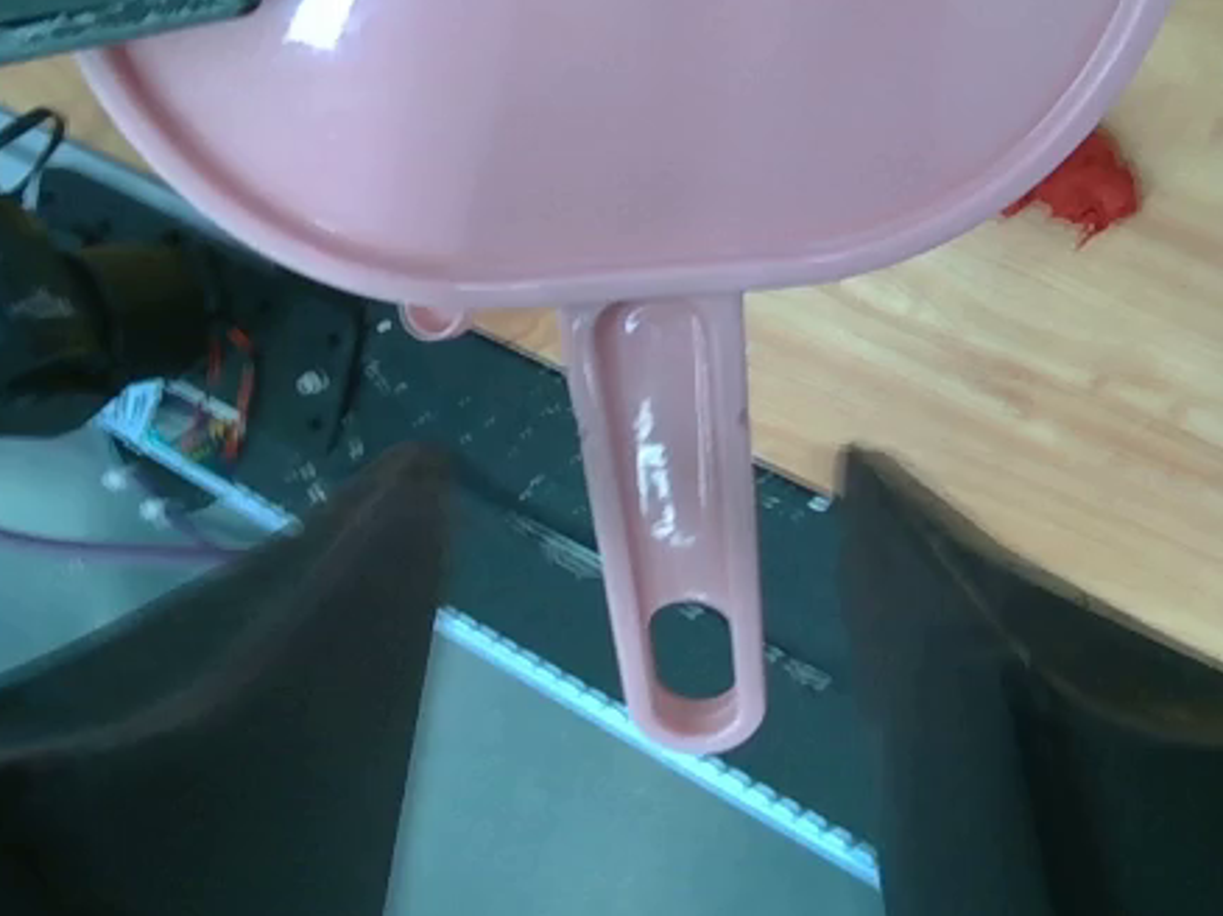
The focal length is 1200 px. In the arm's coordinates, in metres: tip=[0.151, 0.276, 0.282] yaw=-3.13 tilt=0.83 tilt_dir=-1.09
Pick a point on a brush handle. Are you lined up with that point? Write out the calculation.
Brush handle: at (674, 526)
Spot straight below the gripper: (607, 459)
Error right in the picture ≈ 0.006 m
Error up in the picture ≈ -0.011 m
Picture right, in the arm's axes = (cos(yaw), sin(yaw)) = (cos(-3.13), sin(-3.13)) = (-1.000, -0.012)
Picture up, in the arm's axes = (-sin(yaw), cos(yaw)) = (0.012, -1.000)
Move = error right × picture right + error up × picture up = 0.006 × (-1.000, -0.012) + (-0.011) × (0.012, -1.000) = (-0.006, 0.011) m
Target = tip + move = (0.151, 0.276) + (-0.006, 0.011) = (0.145, 0.287) m
Distance to move = √((-0.006)² + 0.011²) = 0.013 m
Lined up (within 0.02 m)? 0.013 < 0.02, so yes
